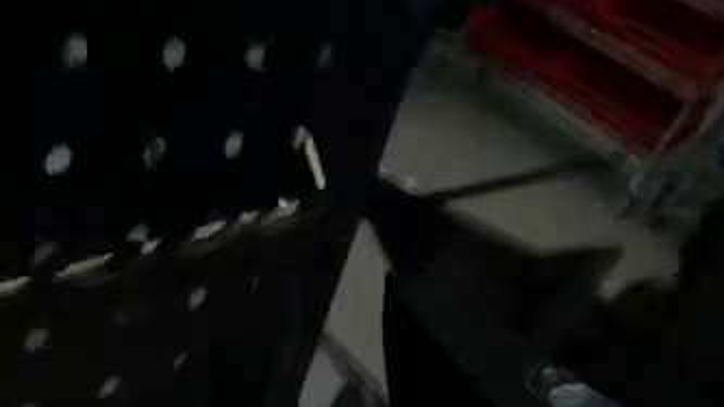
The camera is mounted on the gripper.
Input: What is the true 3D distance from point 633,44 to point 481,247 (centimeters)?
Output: About 331.0 cm
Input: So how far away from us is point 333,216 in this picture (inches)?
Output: About 11.2 in
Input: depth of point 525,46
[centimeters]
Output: About 362.5 cm
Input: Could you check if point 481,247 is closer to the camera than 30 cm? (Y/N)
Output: Y
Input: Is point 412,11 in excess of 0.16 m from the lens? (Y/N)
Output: Y
